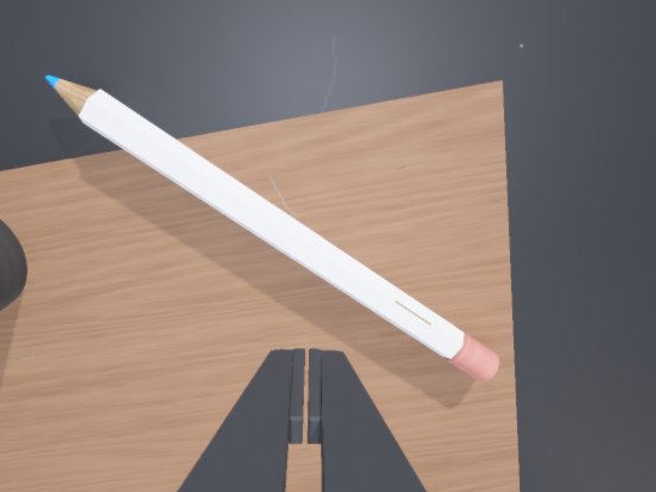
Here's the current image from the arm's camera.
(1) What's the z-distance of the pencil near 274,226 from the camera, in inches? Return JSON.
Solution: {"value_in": 5.0}
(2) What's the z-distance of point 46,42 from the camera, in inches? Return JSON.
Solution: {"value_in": 4.8}
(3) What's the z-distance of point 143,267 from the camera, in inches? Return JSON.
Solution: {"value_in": 5.6}
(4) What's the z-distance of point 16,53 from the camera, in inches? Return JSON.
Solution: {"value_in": 4.8}
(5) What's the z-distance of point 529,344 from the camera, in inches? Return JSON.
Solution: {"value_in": 6.0}
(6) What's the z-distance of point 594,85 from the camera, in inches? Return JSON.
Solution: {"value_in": 4.9}
